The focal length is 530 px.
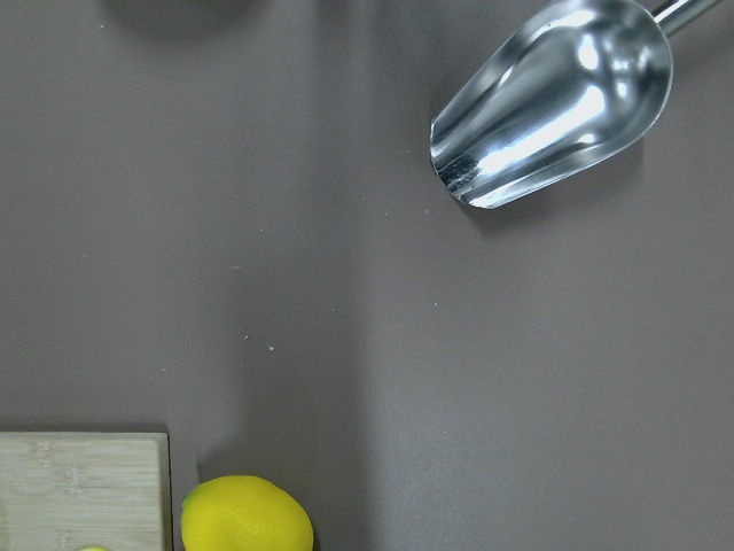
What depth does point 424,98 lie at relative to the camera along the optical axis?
0.362 meters

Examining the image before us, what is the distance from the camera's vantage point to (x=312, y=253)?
0.369 meters

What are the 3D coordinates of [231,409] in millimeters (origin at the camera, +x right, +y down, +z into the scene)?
(-97, 96, 376)

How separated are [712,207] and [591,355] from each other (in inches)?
4.88

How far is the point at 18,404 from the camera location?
1.282 feet

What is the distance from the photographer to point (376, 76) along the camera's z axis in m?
0.364

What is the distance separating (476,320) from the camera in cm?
35.9

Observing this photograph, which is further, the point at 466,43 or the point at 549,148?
the point at 466,43

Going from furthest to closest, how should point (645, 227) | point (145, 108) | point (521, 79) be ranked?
point (145, 108) → point (645, 227) → point (521, 79)

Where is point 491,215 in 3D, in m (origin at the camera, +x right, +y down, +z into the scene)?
(0.083, -0.039, 0.357)

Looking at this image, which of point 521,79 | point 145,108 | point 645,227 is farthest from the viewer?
point 145,108

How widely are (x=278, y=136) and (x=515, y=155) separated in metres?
0.162

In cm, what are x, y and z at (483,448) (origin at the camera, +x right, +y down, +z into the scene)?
(7.8, 11.8, 35.9)

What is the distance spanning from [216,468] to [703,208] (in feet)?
1.229

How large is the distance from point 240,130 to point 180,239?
88 mm

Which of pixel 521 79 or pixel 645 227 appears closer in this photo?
pixel 521 79

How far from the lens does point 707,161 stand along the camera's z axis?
34.4cm

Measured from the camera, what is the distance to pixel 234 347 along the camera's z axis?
1.231ft

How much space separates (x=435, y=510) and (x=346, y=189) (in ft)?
0.747

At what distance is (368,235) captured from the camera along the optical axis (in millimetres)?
366

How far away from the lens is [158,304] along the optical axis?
1.248 ft

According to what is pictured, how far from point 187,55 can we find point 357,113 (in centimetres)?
12.9

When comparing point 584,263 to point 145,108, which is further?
point 145,108
